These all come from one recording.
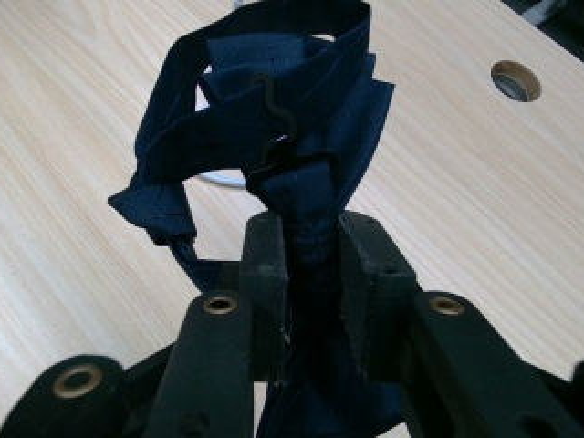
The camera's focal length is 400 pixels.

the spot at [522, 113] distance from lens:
0.358 metres
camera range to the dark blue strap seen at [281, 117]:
0.092 metres
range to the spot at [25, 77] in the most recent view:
0.283 metres
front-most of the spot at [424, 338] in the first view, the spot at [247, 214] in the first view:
the spot at [424, 338] in the first view
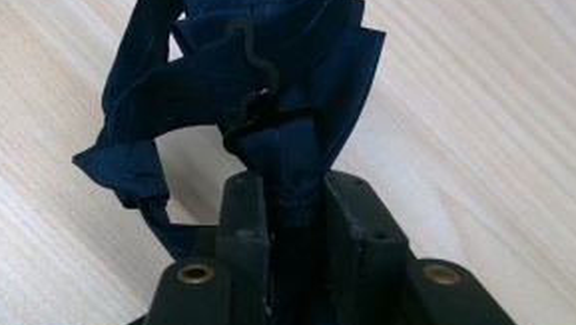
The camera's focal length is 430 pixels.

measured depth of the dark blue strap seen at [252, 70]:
0.096 metres
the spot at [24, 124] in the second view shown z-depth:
0.148 metres
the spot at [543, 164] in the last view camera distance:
0.197 metres
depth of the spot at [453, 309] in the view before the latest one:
0.070 metres
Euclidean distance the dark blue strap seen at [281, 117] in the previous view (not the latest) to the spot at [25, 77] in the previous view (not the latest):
0.286 metres
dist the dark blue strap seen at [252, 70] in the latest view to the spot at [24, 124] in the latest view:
0.100 metres
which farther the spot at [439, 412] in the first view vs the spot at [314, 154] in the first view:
the spot at [314, 154] in the first view
